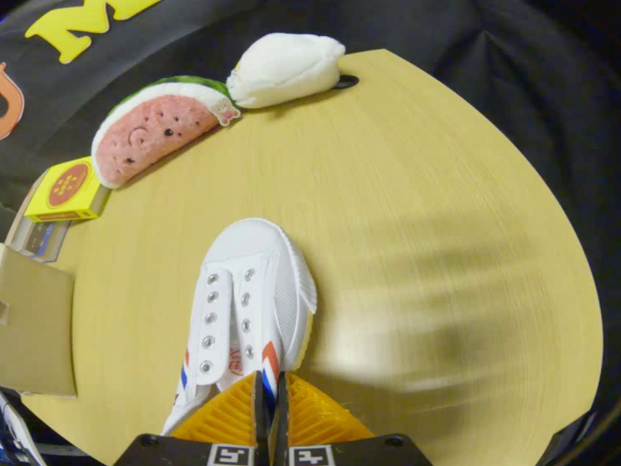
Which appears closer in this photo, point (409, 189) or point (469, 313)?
point (469, 313)

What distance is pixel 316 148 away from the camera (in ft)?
1.051

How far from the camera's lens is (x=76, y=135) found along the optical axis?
1.772ft

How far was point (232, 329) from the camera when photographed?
0.147 m

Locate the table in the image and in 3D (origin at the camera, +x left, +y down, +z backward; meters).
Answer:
(407,199), at (-0.092, -0.037, -0.241)

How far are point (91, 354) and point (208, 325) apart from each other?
0.978ft

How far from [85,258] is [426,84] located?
2.299 ft

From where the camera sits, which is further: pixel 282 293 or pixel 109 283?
pixel 109 283

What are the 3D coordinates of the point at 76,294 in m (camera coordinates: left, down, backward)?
(0.412, 0.116, -0.332)

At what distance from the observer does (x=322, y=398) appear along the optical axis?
102mm

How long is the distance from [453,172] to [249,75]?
307 mm

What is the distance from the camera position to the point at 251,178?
0.324 meters

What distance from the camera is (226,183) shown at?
1.102 ft

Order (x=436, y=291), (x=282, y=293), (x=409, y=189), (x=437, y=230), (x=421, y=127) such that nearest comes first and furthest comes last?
1. (x=282, y=293)
2. (x=436, y=291)
3. (x=437, y=230)
4. (x=409, y=189)
5. (x=421, y=127)

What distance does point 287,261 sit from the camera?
0.166 metres

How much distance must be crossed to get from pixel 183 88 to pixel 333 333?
17.04 inches

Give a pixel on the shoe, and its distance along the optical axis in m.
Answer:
[248,308], 0.153 m

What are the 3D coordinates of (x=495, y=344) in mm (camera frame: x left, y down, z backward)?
(-142, 89, -147)

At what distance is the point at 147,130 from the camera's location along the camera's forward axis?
1.135 ft
